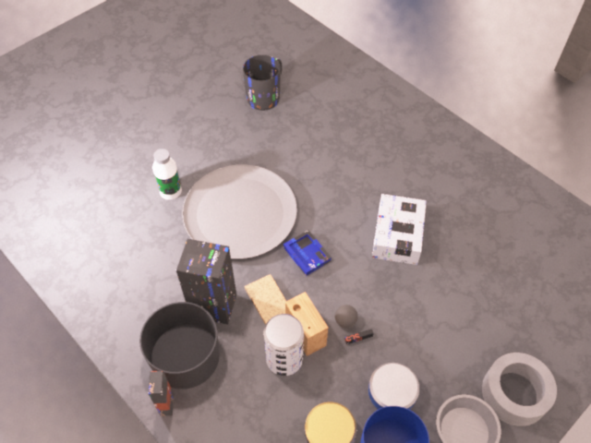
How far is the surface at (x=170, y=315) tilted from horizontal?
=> 88 deg.
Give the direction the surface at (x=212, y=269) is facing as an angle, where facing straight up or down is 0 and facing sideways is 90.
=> 0 deg.
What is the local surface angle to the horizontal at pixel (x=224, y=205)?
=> 0 deg.
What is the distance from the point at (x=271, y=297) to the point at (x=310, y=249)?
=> 13 cm.
